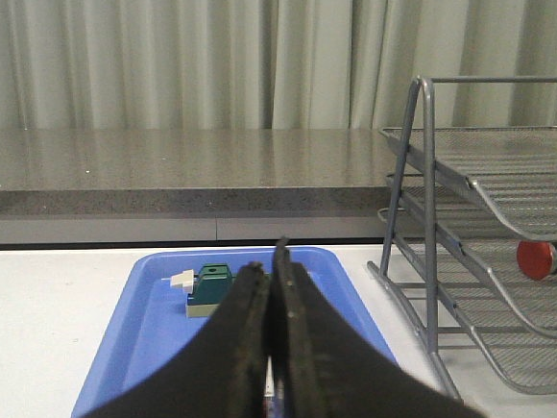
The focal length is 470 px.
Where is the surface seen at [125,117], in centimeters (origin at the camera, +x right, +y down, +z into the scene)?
(-44.4, -26.4, 135.0)

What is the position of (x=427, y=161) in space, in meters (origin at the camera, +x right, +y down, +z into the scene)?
(0.140, -0.044, 0.445)

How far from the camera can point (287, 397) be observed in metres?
0.082

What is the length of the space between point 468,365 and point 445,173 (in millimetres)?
191

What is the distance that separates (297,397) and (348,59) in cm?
134.8

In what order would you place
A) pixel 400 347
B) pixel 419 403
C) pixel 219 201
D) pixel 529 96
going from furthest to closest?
pixel 529 96 > pixel 219 201 > pixel 400 347 > pixel 419 403

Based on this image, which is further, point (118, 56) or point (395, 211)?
point (118, 56)

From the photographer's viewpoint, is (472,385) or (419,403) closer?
(419,403)

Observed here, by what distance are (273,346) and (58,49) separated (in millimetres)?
1375

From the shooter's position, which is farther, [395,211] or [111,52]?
[111,52]

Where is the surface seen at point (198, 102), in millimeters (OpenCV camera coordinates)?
(-230, -306, 1337)

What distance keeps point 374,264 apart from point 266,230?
0.179 m

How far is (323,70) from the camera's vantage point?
132.8 cm

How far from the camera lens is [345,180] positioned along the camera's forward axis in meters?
0.770

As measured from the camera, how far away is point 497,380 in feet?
1.478

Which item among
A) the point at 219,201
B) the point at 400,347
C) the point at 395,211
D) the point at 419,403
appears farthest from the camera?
the point at 219,201

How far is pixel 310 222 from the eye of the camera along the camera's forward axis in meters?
0.748

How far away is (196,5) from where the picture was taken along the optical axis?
1.241 m

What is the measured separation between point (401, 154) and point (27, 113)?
1.161 metres

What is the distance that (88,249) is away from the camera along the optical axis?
737 millimetres

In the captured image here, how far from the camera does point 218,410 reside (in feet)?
0.211

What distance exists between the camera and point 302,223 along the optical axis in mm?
748

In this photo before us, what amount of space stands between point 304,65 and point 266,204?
2.408ft
